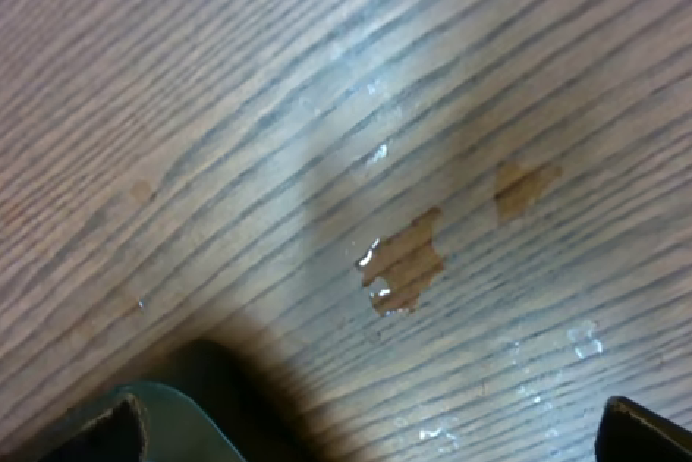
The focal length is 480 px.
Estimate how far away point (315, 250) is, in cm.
19.0
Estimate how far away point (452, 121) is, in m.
0.17
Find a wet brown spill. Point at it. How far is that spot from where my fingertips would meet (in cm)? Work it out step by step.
Where the fingertips would meet: pixel (367, 422), depth: about 9.5 cm
Wet brown spill: pixel (403, 258), depth: about 18.7 cm
Ahead = object depth - fingertip depth = 18.7 - 9.5 = 9.2 cm
Right of the fingertips: about 1.4 cm
Down from the fingertips: about -3.0 cm
Distance = sqrt(ahead^2 + right^2 + down^2) = sqrt(9.2^2 + 1.4^2 + (-3.0)^2) = 9.8 cm
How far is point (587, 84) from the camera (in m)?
0.16
